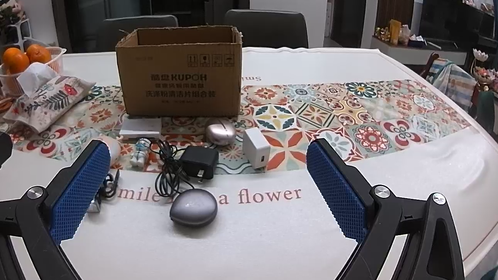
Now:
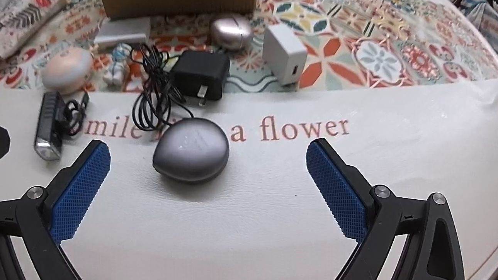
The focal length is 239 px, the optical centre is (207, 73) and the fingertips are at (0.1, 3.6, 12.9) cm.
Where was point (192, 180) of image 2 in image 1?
[194, 224]
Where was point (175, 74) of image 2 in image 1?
[182, 162]
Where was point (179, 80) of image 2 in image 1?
[185, 166]
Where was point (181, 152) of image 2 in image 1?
[187, 207]
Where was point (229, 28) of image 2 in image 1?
[218, 130]
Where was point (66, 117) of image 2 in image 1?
[104, 185]
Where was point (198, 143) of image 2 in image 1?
[198, 202]
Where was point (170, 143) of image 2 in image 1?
[180, 203]
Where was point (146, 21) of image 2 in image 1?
[158, 121]
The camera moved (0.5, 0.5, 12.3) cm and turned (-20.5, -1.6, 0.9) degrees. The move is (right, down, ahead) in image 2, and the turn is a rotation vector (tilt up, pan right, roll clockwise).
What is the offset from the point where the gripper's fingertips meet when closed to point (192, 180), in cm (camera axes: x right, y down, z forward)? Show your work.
Same point in image 1: (194, 224)
Lens distortion: too large to triangulate
Depth by eye ≈ 15.7 cm
Right of the camera ≈ -1.0 cm
Down from the camera ≈ 7.6 cm
Offset = (right, down, depth) − fingertips = (-1.0, 7.6, 15.7) − (0.1, 3.6, 12.9) = (-1.1, 4.0, 2.8) cm
Would the fingertips close on that exact spot? no
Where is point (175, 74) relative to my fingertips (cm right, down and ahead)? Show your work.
Same point in image 1: (182, 162)
Lens distortion: too large to triangulate
Depth by eye ≈ 21.9 cm
Right of the camera = (x − centre x) × depth ÷ focal length = (175 − 207) × 21.9 ÷ 239 = -2.9 cm
Down from the camera = (y − centre y) × depth ÷ focal length = (74 − 73) × 21.9 ÷ 239 = 0.1 cm
Offset = (right, down, depth) − fingertips = (-2.9, 0.1, 21.9) − (0.1, 3.6, 12.9) = (-3.0, -3.5, 9.0) cm
Would the fingertips close on that exact spot? no
